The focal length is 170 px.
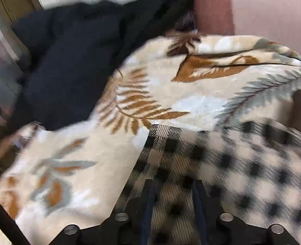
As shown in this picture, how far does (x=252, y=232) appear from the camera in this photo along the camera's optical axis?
0.055 meters

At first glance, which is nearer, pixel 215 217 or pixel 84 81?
pixel 215 217

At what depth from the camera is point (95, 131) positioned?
26.0 centimetres

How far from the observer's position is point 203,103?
237 mm

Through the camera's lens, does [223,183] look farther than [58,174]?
No

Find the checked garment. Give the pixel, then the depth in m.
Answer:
[259, 185], 0.112 m

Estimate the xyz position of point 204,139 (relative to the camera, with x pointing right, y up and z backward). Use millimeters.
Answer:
(50, -16, -151)

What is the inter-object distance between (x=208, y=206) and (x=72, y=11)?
1.516 ft

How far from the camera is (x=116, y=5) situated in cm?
34.2

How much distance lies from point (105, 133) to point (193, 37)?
0.769 feet

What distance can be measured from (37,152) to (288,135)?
41.8 centimetres

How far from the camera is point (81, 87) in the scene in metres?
0.286

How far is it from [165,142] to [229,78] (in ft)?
0.578

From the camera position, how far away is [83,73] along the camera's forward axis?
28.3 centimetres

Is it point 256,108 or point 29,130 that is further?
point 29,130

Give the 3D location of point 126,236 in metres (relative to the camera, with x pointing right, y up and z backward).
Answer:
(-0.012, -0.050, -0.064)

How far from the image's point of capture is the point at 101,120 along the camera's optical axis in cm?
27.0

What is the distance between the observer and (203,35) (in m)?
0.295
